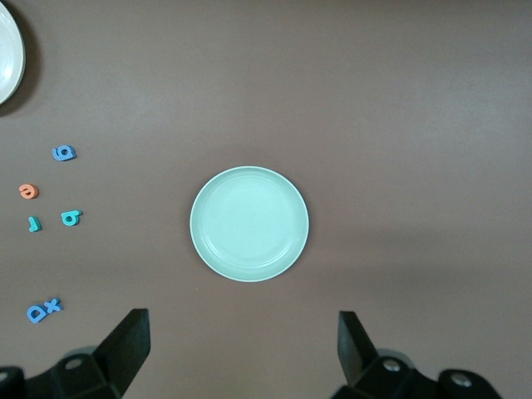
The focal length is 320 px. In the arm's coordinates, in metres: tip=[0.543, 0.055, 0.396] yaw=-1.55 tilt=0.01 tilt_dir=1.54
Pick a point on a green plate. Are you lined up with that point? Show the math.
Green plate: at (248, 215)
Going straight down, the gripper lands at: (263, 209)
Gap right in the picture ≈ -0.025 m
Gap up in the picture ≈ -0.011 m
Picture right, in the arm's axes = (cos(yaw), sin(yaw)) = (cos(-1.55), sin(-1.55)) = (0.021, -1.000)
Picture up, in the arm's axes = (-sin(yaw), cos(yaw)) = (1.000, 0.021)
Move = gap right * picture right + gap up * picture up = -0.025 * (0.021, -1.000) + (-0.011) * (1.000, 0.021) = (-0.012, 0.025) m
Goal = tip + move = (0.543, 0.055) + (-0.012, 0.025) = (0.531, 0.080) m
Length of the move = sqrt((-0.012)^2 + 0.025^2) = 0.028 m
Lined up (within 0.02 m)? 0.028 >= 0.02, so no
